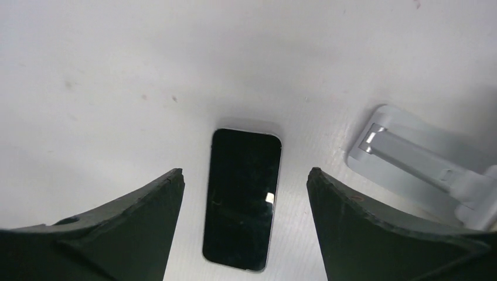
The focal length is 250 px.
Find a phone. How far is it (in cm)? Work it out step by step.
Position in the image: (243, 199)
Edge pixels: (207, 195), (274, 204)
Span in pixels = sqrt((274 - 207)^2 + (204 - 195)^2) = 68 px
Real span: about 6.9 cm
Distance from the camera = focal length * real span / span in pixels = 250 * 6.9 / 68 = 25.4 cm
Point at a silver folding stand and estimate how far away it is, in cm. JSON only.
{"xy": [422, 158], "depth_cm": 18.7}
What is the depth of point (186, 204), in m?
0.27
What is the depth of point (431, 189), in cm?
22.1
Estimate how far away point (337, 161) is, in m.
0.24
